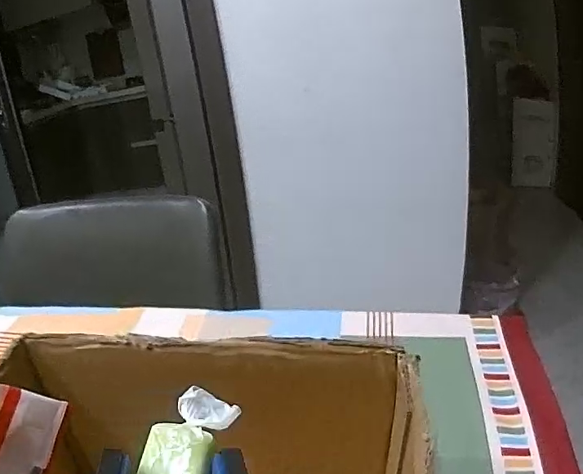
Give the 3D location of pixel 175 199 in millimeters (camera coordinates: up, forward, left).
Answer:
(51, 663, 154)

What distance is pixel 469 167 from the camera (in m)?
1.256

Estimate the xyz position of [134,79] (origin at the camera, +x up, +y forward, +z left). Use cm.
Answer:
(118.0, 343.9, 107.9)

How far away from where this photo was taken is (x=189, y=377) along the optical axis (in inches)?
10.56

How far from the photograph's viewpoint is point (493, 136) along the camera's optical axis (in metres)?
3.274

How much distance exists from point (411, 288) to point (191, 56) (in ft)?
2.860

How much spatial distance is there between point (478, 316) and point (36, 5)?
3805mm

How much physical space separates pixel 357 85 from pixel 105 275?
0.806m

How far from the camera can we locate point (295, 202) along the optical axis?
1.349 meters

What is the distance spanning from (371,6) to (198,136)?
0.622 metres

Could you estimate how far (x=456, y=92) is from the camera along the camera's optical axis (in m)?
1.174

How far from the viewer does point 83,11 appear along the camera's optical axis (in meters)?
3.352

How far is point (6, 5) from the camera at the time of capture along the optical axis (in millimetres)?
3147

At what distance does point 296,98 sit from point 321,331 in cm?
82.8

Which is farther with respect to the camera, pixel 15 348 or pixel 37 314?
pixel 37 314

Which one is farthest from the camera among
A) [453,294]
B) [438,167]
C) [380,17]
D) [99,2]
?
[99,2]

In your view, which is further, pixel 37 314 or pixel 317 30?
pixel 317 30

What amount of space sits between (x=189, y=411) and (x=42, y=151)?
3456mm

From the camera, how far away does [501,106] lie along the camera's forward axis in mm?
3221

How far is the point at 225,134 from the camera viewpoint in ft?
4.237

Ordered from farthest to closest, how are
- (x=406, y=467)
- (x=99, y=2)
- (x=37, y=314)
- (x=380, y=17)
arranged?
(x=99, y=2), (x=380, y=17), (x=37, y=314), (x=406, y=467)

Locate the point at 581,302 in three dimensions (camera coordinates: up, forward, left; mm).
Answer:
(-209, 1885, -1256)

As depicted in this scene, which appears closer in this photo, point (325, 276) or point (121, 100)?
point (325, 276)
